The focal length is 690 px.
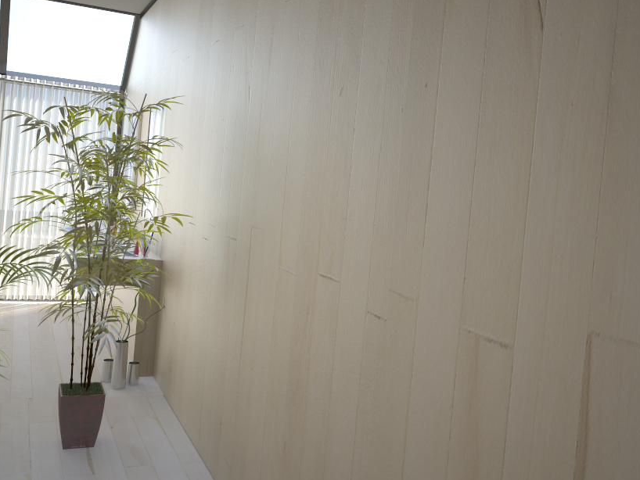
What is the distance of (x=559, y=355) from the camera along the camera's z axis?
125cm

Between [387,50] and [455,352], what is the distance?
858mm

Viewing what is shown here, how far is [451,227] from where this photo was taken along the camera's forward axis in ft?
5.17

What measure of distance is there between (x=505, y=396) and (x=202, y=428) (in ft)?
7.78

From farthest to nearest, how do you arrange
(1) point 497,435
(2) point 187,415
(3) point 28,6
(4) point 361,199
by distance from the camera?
(3) point 28,6 → (2) point 187,415 → (4) point 361,199 → (1) point 497,435

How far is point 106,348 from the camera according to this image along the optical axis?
17.4ft

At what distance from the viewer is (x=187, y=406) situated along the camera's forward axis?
12.4 ft

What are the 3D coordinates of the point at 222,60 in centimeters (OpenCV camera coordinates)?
(-50, -92, 352)

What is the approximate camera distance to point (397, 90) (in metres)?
1.83

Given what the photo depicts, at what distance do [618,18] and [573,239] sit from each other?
389 millimetres

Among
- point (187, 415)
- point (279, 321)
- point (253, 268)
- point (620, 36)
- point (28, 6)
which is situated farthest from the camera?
point (28, 6)

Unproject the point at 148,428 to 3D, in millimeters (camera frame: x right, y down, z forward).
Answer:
(-906, 995, 3771)

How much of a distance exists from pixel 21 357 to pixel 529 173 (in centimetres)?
441

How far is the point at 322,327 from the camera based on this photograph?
2.21 metres

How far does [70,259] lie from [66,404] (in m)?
0.75

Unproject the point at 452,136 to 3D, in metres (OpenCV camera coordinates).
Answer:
(0.31, -0.24, 1.58)

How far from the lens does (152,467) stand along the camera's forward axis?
10.8 ft

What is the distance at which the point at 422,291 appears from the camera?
1.68 metres

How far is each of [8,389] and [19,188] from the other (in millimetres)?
2877

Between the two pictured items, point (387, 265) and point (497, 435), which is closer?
point (497, 435)

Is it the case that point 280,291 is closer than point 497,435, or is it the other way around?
point 497,435

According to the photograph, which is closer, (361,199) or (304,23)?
(361,199)

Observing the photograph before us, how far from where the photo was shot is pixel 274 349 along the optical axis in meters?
2.60
